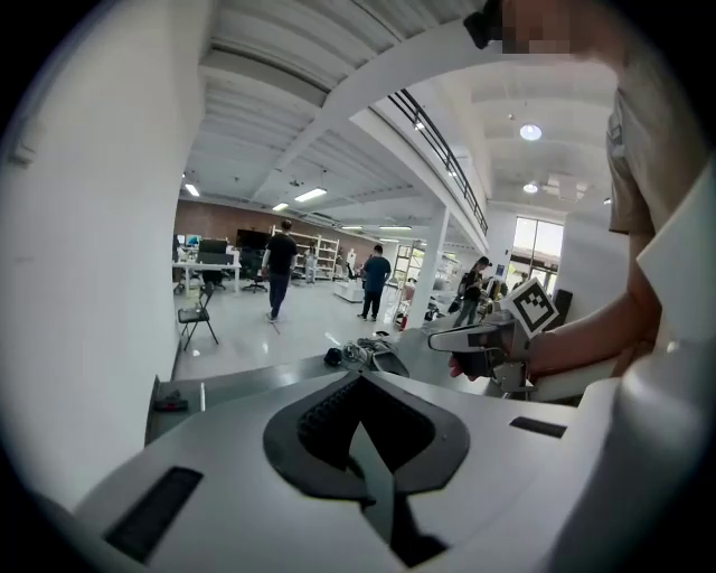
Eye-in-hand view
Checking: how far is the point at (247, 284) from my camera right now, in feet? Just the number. 15.3
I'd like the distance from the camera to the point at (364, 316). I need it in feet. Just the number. 13.3
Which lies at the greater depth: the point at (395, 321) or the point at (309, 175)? point at (395, 321)
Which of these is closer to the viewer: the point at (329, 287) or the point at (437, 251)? point at (437, 251)
